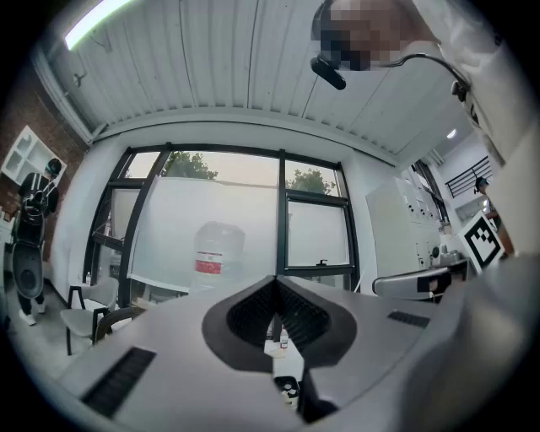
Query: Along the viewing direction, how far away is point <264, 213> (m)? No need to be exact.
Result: 1.4
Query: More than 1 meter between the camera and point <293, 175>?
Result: Yep
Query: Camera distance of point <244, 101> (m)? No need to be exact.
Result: 1.2
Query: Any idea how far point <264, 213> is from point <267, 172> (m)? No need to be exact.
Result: 0.6
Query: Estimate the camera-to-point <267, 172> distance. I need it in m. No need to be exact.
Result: 1.6
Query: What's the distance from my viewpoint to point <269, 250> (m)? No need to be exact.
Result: 1.2
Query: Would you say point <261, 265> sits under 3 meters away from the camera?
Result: Yep
